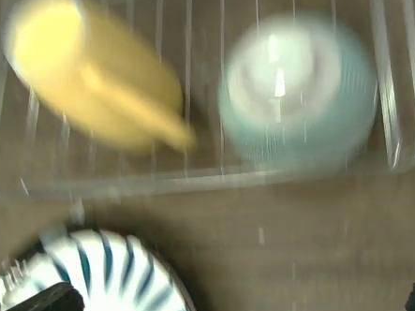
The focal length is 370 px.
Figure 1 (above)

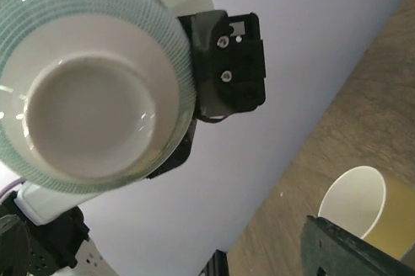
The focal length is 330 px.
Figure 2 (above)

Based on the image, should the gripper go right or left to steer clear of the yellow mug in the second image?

left

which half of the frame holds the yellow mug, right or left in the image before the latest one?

left

